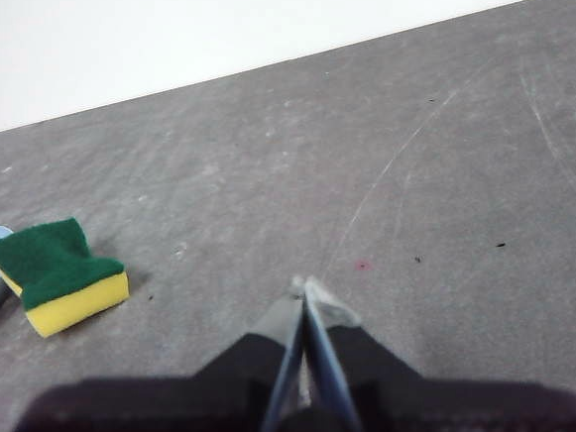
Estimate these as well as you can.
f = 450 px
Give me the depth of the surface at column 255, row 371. Around 8.2 centimeters.
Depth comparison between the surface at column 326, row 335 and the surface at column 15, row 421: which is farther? The surface at column 15, row 421 sits farther back.
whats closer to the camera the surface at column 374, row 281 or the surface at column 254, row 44 That's the surface at column 374, row 281.
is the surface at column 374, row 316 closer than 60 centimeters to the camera Yep
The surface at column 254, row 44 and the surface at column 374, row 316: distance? About 58.3 centimeters, straight-line.
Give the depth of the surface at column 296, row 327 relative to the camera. 10.6 centimeters or so.
